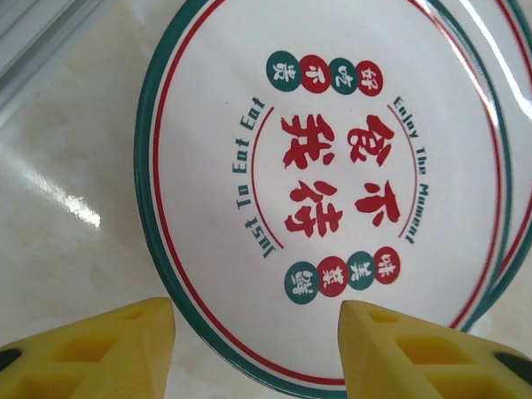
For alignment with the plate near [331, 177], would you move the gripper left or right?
right
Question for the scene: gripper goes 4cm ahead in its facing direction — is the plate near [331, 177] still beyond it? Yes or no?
Yes
